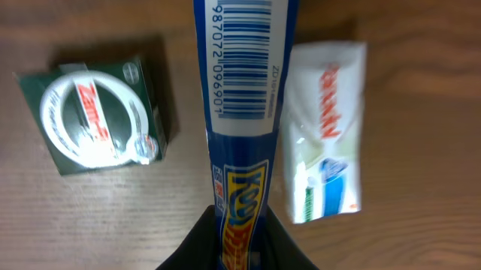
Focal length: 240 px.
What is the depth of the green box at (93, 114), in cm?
13.8
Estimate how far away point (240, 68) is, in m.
0.060
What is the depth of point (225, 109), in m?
0.063
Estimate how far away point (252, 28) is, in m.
0.057
